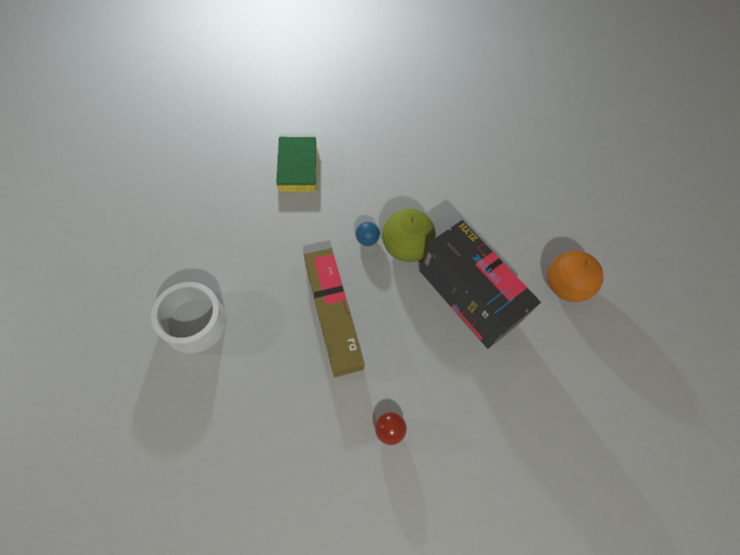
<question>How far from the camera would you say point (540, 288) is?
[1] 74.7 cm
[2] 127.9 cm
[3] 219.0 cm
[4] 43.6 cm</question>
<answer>1</answer>
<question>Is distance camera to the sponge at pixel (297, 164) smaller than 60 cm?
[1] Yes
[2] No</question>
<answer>2</answer>
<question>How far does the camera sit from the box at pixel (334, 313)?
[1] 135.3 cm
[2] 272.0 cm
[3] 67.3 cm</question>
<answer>3</answer>
